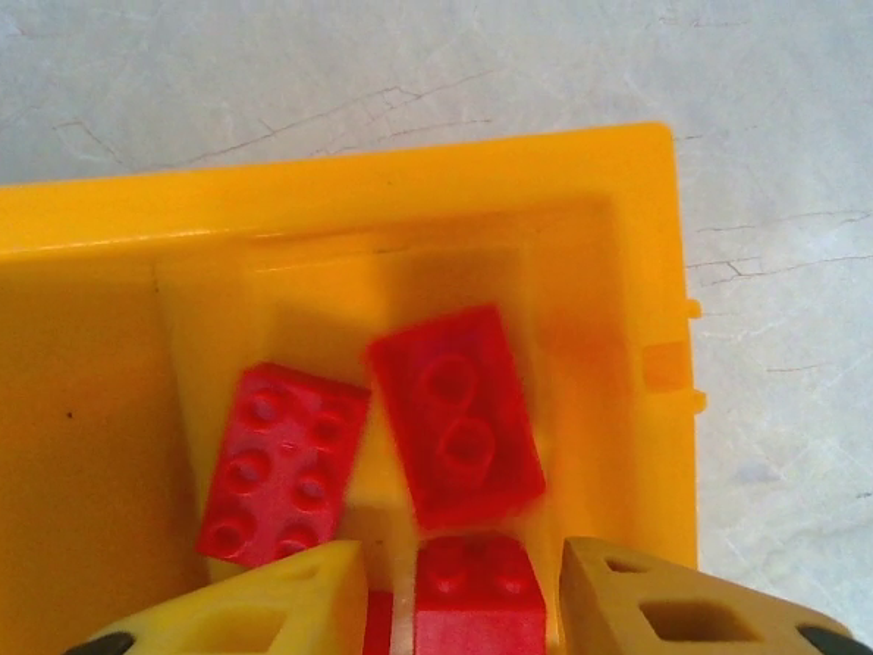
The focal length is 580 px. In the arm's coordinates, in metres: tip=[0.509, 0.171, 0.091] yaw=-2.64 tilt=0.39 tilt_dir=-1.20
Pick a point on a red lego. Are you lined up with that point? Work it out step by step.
Red lego: at (481, 624)
Spot straight below the gripper: (446, 462)
Gap right in the picture: about 0.006 m
Gap up in the picture: about -0.027 m
Picture right, in the arm's axes = (cos(yaw), sin(yaw)) = (cos(-2.64), sin(-2.64)) = (-0.877, -0.481)
Picture up, in the arm's axes = (-sin(yaw), cos(yaw)) = (0.481, -0.877)
Move = gap right * picture right + gap up * picture up = 0.006 * (-0.877, -0.481) + (-0.027) * (0.481, -0.877) = (-0.018, 0.021) m
Target = tip + move = (0.509, 0.171) + (-0.018, 0.021) = (0.491, 0.192) m
Length of the move = sqrt((-0.018)^2 + 0.021^2) = 0.028 m
Lined up (within 0.02 m)? 0.028 >= 0.02, so no
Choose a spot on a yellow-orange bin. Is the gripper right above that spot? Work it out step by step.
Yellow-orange bin: at (643, 207)
Spot straight below the gripper: (446, 462)
Gap right in the picture: about 0.026 m
Gap up in the picture: about 0.055 m
Picture right, in the arm's axes = (cos(yaw), sin(yaw)) = (cos(-2.64), sin(-2.64)) = (-0.877, -0.481)
Picture up, in the arm's axes = (-sin(yaw), cos(yaw)) = (0.481, -0.877)
Move = gap right * picture right + gap up * picture up = 0.026 * (-0.877, -0.481) + 0.055 * (0.481, -0.877) = (0.004, -0.061) m
Target = tip + move = (0.509, 0.171) + (0.004, -0.061) = (0.513, 0.110) m
Length of the move = sqrt(0.004^2 + (-0.061)^2) = 0.061 m
Lined up (within 0.02 m)? 0.061 >= 0.02, so no
